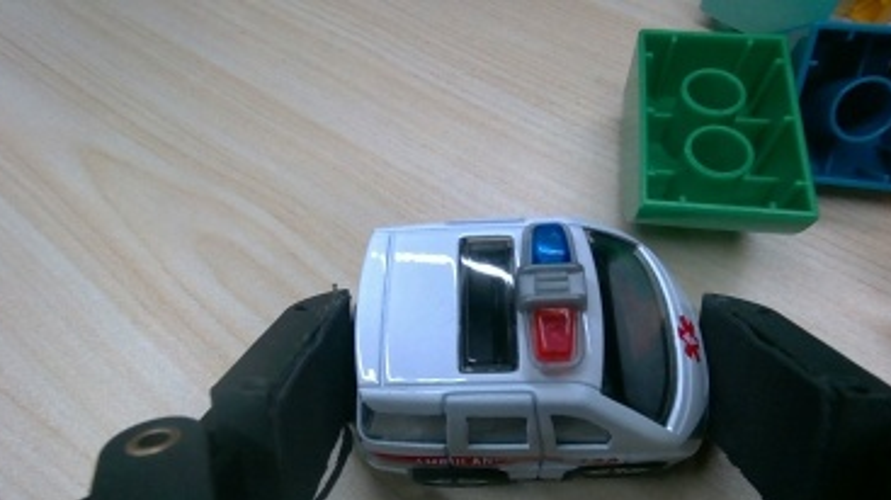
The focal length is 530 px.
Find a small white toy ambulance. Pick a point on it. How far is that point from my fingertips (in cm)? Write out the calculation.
Where the fingertips would meet: pixel (519, 321), depth ≈ 11.2 cm
Small white toy ambulance: pixel (532, 360), depth ≈ 7.4 cm
Forward = object depth - fingertip depth = 7.4 - 11.2 = -3.8 cm
Right of the fingertips ≈ -0.1 cm
Down from the fingertips ≈ 0.3 cm
Straight-line distance = √(forward² + right² + down²) = √((-3.8)² + (-0.1)² + 0.3²) = 3.8 cm
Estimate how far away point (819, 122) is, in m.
0.116
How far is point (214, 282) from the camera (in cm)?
12.3
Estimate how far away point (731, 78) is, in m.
0.112
